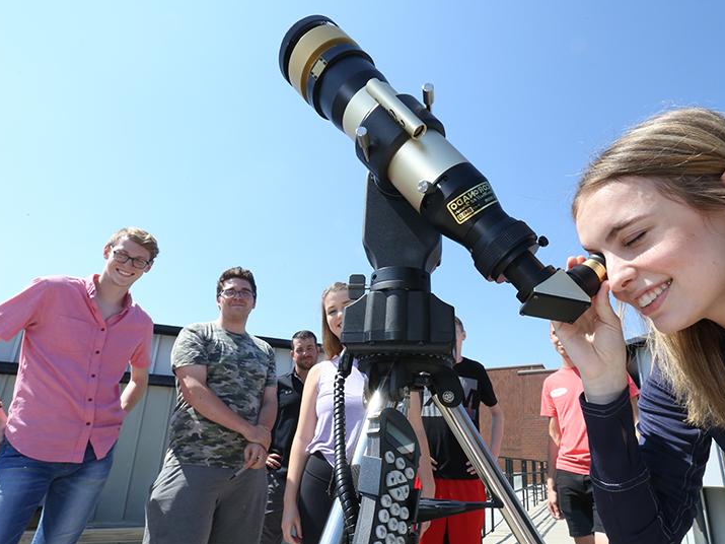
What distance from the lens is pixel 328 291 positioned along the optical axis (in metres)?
2.61

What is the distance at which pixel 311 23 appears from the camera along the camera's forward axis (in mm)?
1222

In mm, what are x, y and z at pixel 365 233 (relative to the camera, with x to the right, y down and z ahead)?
(9, -80, 1057)

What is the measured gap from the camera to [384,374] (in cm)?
93

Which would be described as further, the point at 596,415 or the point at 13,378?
the point at 13,378

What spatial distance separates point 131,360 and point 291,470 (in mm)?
1192

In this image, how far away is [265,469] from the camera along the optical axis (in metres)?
2.76

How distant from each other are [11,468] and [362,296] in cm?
204

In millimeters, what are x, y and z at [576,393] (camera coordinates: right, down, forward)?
(1431, 809, 3202)

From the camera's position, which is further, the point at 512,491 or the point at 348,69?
the point at 348,69

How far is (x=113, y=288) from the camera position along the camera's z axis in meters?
2.65

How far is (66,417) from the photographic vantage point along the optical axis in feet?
7.67

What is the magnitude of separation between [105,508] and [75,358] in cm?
303

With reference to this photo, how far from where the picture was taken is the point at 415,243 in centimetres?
101

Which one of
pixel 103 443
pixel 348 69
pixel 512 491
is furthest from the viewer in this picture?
pixel 103 443

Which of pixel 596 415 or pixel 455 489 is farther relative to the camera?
pixel 455 489

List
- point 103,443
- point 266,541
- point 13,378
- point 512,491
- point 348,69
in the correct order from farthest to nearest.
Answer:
point 13,378 > point 266,541 > point 103,443 > point 348,69 > point 512,491

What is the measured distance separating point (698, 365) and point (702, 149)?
1.73 ft

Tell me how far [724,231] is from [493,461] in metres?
0.72

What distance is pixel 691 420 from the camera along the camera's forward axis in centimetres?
110

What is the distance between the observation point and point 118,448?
497 centimetres

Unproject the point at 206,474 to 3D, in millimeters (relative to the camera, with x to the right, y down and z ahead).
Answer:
(-732, 960, 2450)

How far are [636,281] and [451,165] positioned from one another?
47 centimetres
